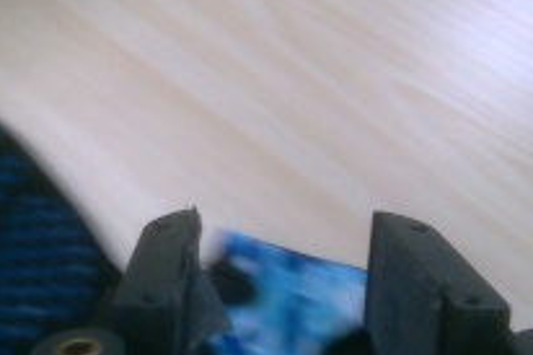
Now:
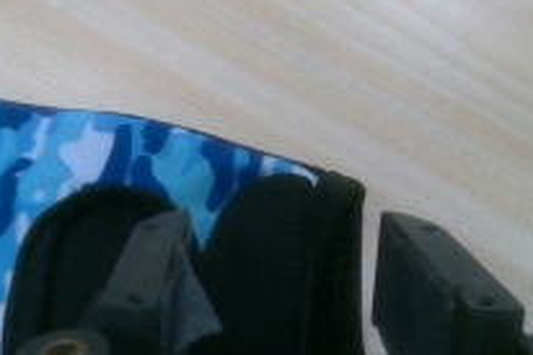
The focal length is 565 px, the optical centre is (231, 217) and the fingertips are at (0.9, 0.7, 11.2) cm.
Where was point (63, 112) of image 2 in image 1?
[333, 267]
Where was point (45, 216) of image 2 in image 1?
[329, 348]
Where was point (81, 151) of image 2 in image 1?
[349, 301]
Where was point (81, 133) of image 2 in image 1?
[349, 286]
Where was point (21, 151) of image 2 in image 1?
[300, 290]
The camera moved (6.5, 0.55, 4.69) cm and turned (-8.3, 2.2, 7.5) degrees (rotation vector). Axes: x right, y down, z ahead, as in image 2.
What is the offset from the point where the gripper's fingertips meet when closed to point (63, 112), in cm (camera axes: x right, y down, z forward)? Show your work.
Same point in image 1: (333, 267)
Lens distortion: small
Without the rotation = (333, 267) rotated by (8.3, -2.2, -7.5) degrees = (311, 173)
Shift in x = 311 - 63 = 248 px
Pixels from centre = 311 - 231 = 80 px
Depth = (focal length * move right - pixels from centre * move ahead) / shift = (565 * 6.5 - 80 * 4.69) / 248 = (3672.5 - 375.2) / 248 = 3297.3 / 248 = 13.3 cm
Right of the camera = (x - centre x) * depth / focal length = (63 - 231) * 13.3 / 565 = -4.0 cm
Down from the camera = (y - centre y) * depth / focal length = (112 - 217) * 13.3 / 565 = -2.5 cm
From the fingertips = (right, down, depth) - fingertips = (-4.0, -2.5, 13.3) - (0.9, 0.7, 11.2) = (-4.9, -3.2, 2.1) cm
Between the fingers? no
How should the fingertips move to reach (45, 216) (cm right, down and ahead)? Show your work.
Same point in image 1: (329, 348)
Lens distortion: small
Without the rotation = (329, 348) rotated by (8.3, -2.2, -7.5) degrees = (316, 252)
Shift in x = 316 - 45 = 271 px
Pixels from centre = 316 - 231 = 85 px
Depth = (focal length * move right - pixels from centre * move ahead) / shift = (565 * 6.5 - 85 * 4.69) / 271 = (3672.5 - 398.65) / 271 = 3273.85 / 271 = 12.1 cm
Right of the camera = (x - centre x) * depth / focal length = (45 - 231) * 12.1 / 565 = -4.0 cm
Down from the camera = (y - centre y) * depth / focal length = (216 - 217) * 12.1 / 565 = 0.0 cm
From the fingertips = (right, down, depth) - fingertips = (-4.0, 0.0, 12.1) - (0.9, 0.7, 11.2) = (-4.9, -0.7, 0.9) cm
Between the fingers? maybe
